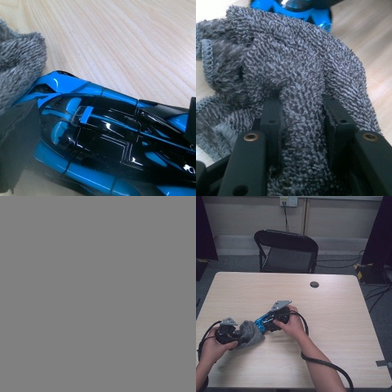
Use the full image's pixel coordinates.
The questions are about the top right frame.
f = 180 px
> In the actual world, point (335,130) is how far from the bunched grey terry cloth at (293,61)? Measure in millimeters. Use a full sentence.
From point (335,130) to the bunched grey terry cloth at (293,61) it is 41 mm.
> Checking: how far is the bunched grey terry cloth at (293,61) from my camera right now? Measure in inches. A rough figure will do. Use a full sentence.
The z-distance from the camera to the bunched grey terry cloth at (293,61) is 4 in.
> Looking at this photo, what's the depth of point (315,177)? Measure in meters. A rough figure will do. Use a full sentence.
From the viewpoint of this photo, point (315,177) is 0.07 m away.
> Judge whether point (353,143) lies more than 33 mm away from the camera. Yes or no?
yes
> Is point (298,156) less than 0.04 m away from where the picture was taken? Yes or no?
no
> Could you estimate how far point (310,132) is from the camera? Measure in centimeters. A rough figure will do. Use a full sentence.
Seen from the camera, point (310,132) lies at a depth of 8 cm.
